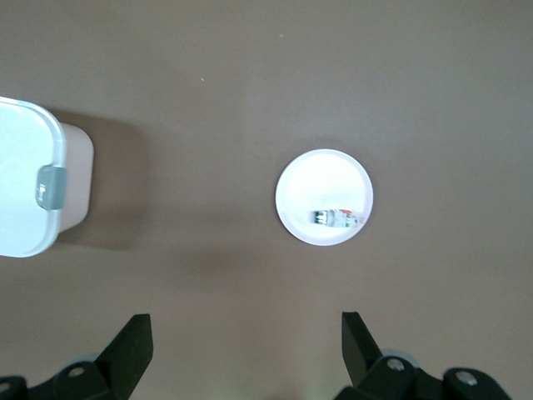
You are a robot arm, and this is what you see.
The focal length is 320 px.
Determine the physical width of the plate. Approx. 18.5 centimeters
